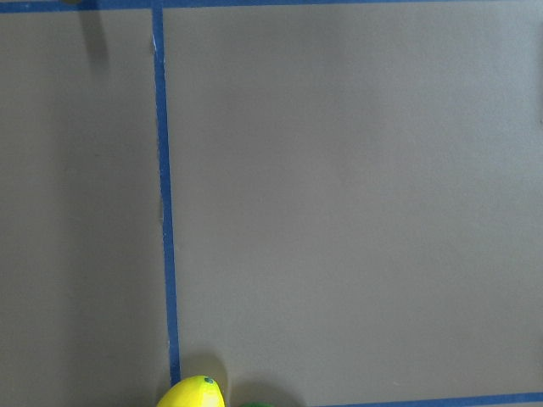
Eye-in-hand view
<question>Let me know the depth of the spot at pixel (502, 357). [centimetres] Digits only.</question>
<answer>39.1</answer>
<question>From the camera, how far is the spot at pixel (148, 218) (centimetres)? Digits only.</question>
<answer>37.2</answer>
<question>Find out if the spot at pixel (354, 349) is farther than 30 centimetres from the camera</question>
<answer>yes</answer>
